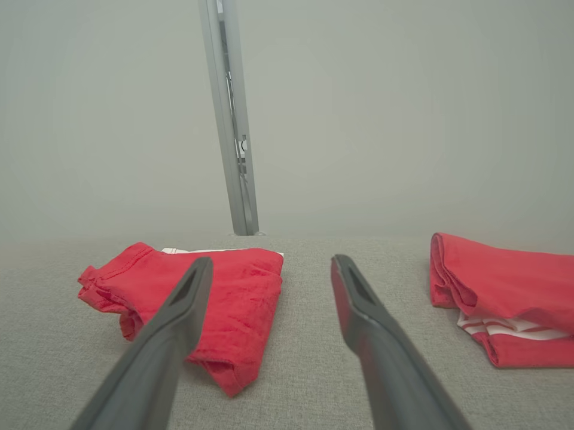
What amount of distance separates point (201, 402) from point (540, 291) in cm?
31.4

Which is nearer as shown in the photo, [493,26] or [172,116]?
[493,26]

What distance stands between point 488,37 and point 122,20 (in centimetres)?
77.3

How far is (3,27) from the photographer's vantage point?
0.676 meters

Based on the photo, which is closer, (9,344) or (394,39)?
(9,344)

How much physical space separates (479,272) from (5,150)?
112.5 centimetres

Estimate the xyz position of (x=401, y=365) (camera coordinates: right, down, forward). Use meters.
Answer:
(0.026, 0.034, 0.066)

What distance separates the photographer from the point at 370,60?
64.5 centimetres

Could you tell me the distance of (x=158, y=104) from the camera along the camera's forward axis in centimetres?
72.7

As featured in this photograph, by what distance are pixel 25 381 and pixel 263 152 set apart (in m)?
0.624

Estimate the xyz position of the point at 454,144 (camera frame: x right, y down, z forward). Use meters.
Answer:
(0.364, -0.152, 0.671)

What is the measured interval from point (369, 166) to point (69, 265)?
0.643 m

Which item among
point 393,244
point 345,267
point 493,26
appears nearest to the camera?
point 345,267

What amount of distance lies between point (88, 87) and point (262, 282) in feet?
2.453

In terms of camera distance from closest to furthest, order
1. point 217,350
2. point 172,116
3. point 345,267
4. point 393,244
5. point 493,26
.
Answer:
point 345,267
point 217,350
point 393,244
point 493,26
point 172,116

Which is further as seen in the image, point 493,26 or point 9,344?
point 493,26

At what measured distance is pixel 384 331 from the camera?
0.076 m

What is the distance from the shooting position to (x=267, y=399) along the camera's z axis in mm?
211

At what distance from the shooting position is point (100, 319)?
308 millimetres

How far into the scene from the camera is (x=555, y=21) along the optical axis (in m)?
0.571

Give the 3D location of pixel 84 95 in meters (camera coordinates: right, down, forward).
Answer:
(-0.511, -0.304, 0.725)

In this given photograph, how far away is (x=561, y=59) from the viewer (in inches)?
23.21

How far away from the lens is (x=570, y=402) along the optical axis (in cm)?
19.4
